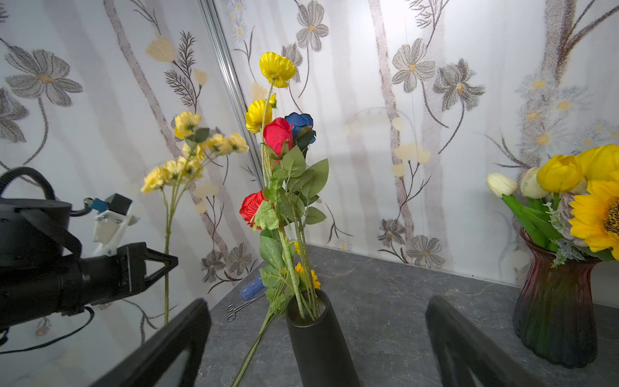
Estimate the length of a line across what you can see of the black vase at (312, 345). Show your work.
Actual span ~ 8.2 cm
Edges: (293, 352), (344, 336)
Apparent span = sqrt((344 - 293)**2 + (352 - 336)**2) = 53 px
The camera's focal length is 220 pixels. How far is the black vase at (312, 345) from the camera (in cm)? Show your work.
Distance from the camera = focal length * actual span / apparent span = 220 * 8.2 / 53 = 34.0 cm
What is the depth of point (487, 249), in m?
0.542
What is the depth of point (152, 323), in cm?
63.4
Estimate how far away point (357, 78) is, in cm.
58.3
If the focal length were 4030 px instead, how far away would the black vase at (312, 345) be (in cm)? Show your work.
Distance from the camera = focal length * actual span / apparent span = 4030 * 8.2 / 53 = 623.5 cm
